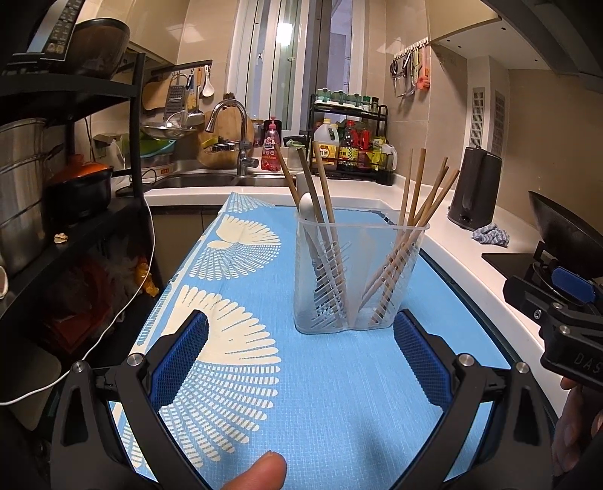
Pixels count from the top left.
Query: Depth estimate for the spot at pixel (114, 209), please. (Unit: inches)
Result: 20.4 in from the camera.
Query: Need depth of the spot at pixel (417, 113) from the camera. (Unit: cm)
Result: Roughly 78.3 cm.
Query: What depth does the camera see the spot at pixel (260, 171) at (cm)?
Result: 111.3 cm or so.
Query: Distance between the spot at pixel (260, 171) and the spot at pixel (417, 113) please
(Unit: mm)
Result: Roughly 801 mm in a straight line.
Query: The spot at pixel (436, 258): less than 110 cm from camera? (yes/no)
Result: Yes
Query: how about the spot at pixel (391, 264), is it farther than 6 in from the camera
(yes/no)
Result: Yes
